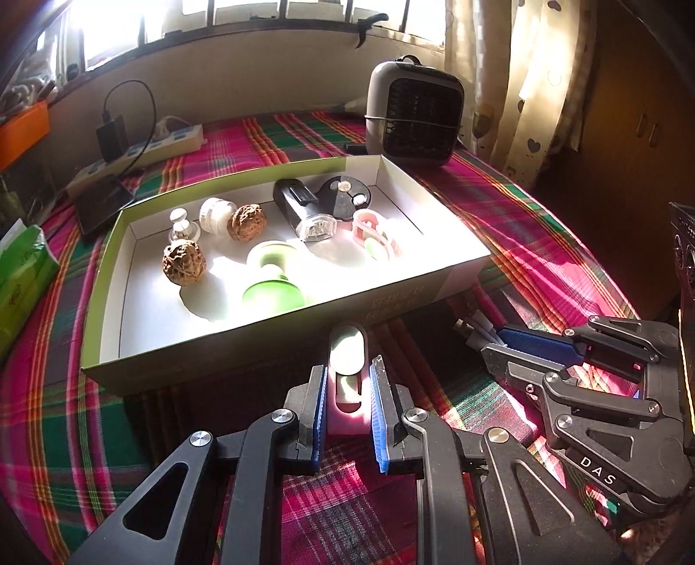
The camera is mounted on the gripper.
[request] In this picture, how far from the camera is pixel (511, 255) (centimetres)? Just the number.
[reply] 21.6
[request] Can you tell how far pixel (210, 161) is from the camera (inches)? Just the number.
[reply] 11.0
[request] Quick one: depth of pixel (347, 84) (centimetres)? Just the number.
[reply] 45.2
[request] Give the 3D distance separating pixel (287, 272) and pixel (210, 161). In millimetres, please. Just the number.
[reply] 254
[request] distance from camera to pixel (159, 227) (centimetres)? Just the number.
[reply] 18.2
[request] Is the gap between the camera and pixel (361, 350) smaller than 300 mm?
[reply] Yes
